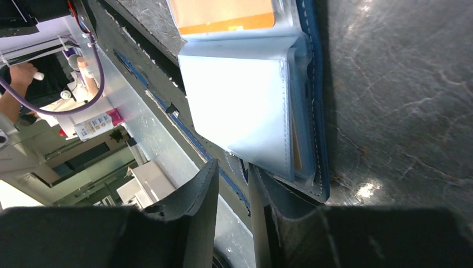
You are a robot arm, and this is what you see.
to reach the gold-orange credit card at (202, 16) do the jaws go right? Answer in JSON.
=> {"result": false}
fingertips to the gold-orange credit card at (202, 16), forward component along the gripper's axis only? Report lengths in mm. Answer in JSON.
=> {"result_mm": 34}
